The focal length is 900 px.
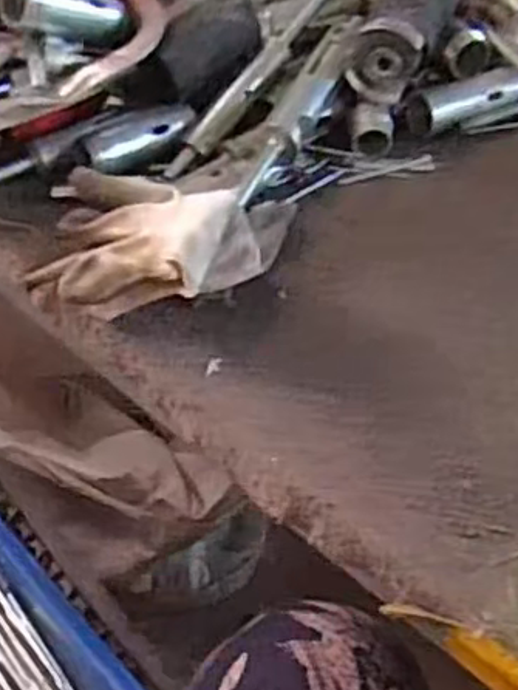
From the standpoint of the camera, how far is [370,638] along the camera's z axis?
426mm

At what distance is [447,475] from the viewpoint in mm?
380

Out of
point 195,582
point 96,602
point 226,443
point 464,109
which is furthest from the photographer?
point 195,582

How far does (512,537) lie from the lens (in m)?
0.363

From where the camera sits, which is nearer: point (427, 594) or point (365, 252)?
point (427, 594)

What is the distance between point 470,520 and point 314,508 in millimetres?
63

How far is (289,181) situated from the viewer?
50.2 cm

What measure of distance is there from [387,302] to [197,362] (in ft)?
0.332

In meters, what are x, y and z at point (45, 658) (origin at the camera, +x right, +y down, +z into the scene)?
(-0.143, 0.211, 0.579)

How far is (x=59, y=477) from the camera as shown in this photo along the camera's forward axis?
0.777 m

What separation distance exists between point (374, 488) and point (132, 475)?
420 millimetres

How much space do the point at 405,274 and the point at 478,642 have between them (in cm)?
19.2

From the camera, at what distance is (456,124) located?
20.83 inches

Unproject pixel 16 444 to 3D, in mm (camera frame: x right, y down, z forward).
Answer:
(-219, 90, 791)

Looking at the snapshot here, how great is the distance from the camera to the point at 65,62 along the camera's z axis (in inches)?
18.24

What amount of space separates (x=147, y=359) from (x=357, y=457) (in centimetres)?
10.6

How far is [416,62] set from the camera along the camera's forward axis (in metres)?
0.499

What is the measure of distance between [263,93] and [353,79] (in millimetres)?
49

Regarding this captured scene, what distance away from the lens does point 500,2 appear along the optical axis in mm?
552

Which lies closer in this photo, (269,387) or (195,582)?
(269,387)

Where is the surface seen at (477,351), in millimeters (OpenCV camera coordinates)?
(102, 4, 431)

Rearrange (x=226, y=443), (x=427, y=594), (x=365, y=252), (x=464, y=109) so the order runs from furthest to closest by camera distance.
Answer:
(x=464, y=109)
(x=365, y=252)
(x=226, y=443)
(x=427, y=594)

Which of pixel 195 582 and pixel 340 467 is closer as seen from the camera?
pixel 340 467
